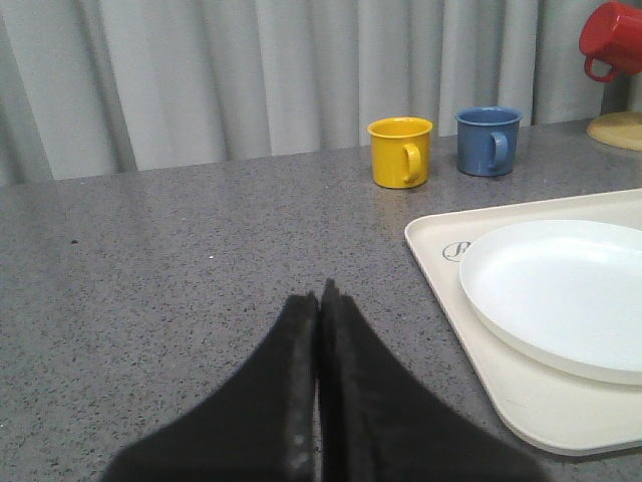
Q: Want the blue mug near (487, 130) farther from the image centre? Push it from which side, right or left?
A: left
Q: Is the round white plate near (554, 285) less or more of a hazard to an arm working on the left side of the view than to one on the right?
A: less
